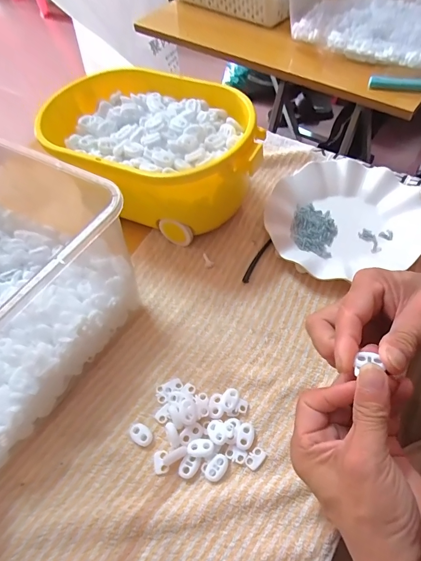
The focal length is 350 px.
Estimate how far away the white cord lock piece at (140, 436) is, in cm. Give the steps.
Endpoints: (140, 423), (140, 446)
Actual span ≈ 2.1 cm
Apparent span = 446 - 423 = 23 px
Depth = focal length × actual span / apparent span = 350 × 2.1 / 23 = 32.0 cm
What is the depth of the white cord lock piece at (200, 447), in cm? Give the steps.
Endpoints: (186, 448), (214, 448)
Actual span ≈ 2.4 cm
Apparent span = 214 - 186 = 28 px
Depth = focal length × actual span / apparent span = 350 × 2.4 / 28 = 30.0 cm
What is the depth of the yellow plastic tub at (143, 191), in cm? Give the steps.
Endpoints: (42, 104), (241, 205)
Actual span ≈ 26.1 cm
Apparent span = √((241 - 42)² + (205 - 104)²) = 223 px
Depth = focal length × actual span / apparent span = 350 × 26.1 / 223 = 41.0 cm
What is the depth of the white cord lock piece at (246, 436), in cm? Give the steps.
Endpoints: (245, 422), (245, 450)
Actual span ≈ 2.5 cm
Apparent span = 450 - 422 = 28 px
Depth = focal length × actual span / apparent span = 350 × 2.5 / 28 = 31.2 cm
